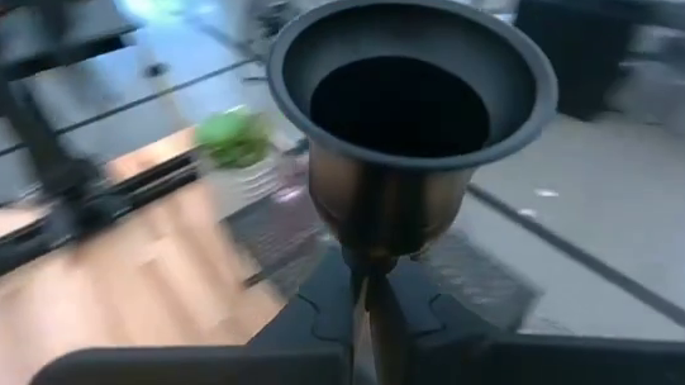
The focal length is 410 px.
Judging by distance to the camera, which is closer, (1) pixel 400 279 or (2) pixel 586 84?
(1) pixel 400 279

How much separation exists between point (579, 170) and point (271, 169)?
197.9 centimetres

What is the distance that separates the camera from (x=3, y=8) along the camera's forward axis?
0.710ft

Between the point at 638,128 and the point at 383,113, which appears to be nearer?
the point at 383,113

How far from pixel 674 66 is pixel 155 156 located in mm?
3064

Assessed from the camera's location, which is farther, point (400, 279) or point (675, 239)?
point (675, 239)

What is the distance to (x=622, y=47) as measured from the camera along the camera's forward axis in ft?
6.941

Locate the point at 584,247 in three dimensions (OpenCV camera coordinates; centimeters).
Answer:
(101.6, 23.2, 179.0)

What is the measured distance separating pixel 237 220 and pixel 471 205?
5.356 ft

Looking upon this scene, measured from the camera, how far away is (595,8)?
6.975 ft

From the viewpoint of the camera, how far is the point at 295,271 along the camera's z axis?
47.3 centimetres

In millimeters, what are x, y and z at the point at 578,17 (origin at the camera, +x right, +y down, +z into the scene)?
(1203, -898, 2162)

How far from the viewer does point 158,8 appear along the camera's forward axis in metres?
3.943

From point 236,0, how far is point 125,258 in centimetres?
397.3

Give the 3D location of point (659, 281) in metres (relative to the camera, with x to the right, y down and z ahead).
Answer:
(1.222, 0.346, 1.661)

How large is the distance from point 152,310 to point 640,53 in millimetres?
2724

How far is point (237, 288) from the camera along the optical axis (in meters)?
0.614

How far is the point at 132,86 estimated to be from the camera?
2774 mm

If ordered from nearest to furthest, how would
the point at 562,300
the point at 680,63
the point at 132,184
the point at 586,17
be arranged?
the point at 132,184 < the point at 562,300 < the point at 586,17 < the point at 680,63

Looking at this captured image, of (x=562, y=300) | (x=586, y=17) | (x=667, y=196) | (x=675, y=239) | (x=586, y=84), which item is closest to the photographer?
(x=562, y=300)

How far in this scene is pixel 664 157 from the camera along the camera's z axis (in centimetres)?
219.5

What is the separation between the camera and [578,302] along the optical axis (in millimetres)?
1600

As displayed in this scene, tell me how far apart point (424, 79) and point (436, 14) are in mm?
13
